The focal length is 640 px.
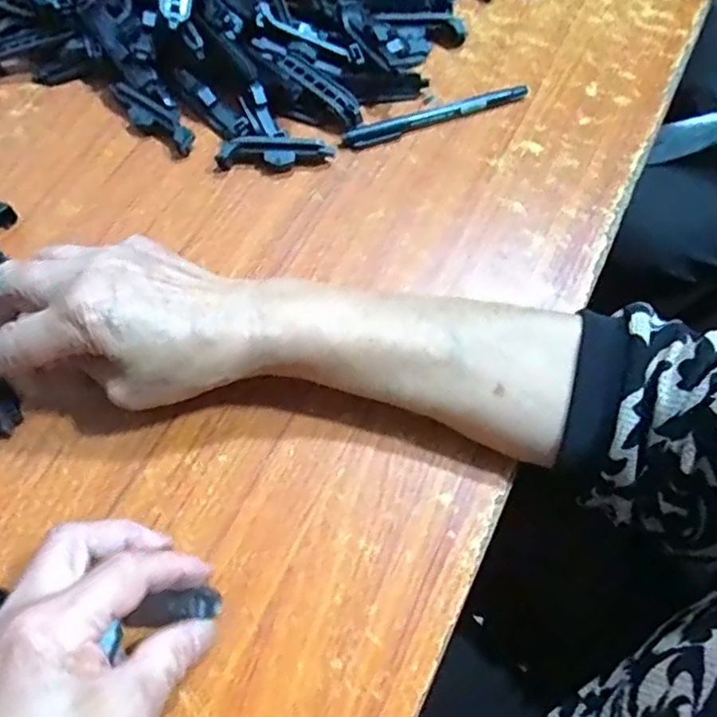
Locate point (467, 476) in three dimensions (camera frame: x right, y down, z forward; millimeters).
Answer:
(58, 63, 341)

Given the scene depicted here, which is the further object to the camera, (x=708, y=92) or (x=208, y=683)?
(x=708, y=92)

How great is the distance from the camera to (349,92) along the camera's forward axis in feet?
1.429

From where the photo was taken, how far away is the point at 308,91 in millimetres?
436

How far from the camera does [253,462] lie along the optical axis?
0.343 m

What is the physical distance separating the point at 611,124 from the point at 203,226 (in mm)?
291

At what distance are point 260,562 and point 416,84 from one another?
33.4cm

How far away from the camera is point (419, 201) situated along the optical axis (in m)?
0.418

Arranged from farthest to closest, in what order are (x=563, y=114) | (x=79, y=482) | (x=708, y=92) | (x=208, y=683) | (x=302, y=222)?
1. (x=708, y=92)
2. (x=563, y=114)
3. (x=302, y=222)
4. (x=79, y=482)
5. (x=208, y=683)

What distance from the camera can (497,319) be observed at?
322 mm

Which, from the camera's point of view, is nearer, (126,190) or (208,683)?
(208,683)

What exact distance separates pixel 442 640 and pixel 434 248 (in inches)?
9.00

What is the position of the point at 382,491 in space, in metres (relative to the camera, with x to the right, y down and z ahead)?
(0.012, 0.071, 0.337)

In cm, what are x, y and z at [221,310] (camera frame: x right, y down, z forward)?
(-6.7, -2.4, 31.1)

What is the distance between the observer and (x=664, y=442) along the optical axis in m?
0.287

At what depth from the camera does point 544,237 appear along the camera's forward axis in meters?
0.407

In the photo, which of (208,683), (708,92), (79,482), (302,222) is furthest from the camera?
(708,92)

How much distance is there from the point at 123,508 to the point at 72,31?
0.330 metres

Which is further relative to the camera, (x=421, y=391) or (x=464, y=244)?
(x=464, y=244)

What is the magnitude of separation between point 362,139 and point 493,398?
8.42 inches

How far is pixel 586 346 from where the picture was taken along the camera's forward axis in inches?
12.35

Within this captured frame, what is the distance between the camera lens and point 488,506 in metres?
0.336

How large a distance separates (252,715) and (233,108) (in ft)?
1.192
